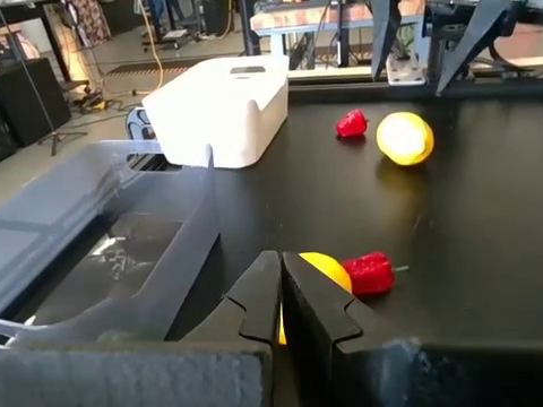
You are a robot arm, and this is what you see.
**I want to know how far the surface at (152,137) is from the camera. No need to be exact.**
0.53 metres

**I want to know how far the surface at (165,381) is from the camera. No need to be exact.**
0.03 metres

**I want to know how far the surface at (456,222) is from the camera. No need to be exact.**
0.31 metres

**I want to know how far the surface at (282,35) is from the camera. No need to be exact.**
1.55 metres

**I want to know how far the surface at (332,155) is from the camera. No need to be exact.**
0.43 metres

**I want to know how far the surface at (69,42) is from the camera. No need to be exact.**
3.76 metres

